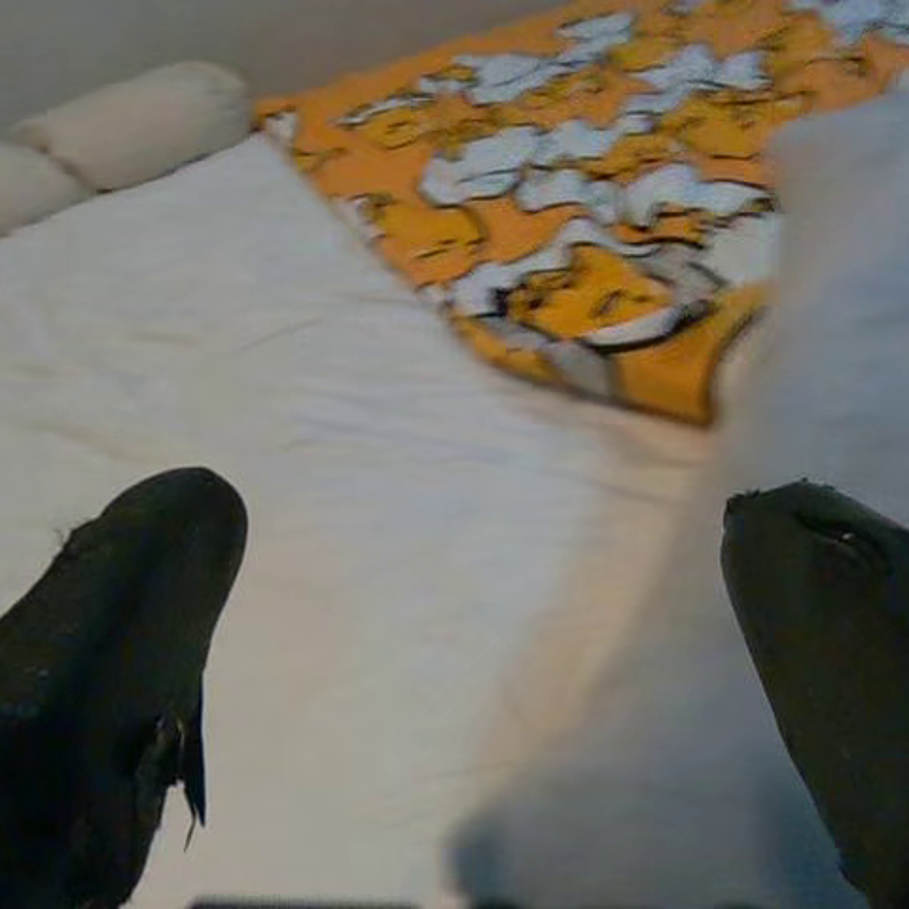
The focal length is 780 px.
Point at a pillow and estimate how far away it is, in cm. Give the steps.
Location: (118, 137)
Edge pixels: (60, 160), (243, 87)
Size in the image = sqrt((243 - 60)^2 + (160 - 87)^2) = 197 px
Real size ≈ 25.8 cm
Depth = focal length * real size / size in the image = 780 * 25.8 / 197 = 102.2 cm
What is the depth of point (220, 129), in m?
1.017
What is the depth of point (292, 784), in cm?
32.2
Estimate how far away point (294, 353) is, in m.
0.587
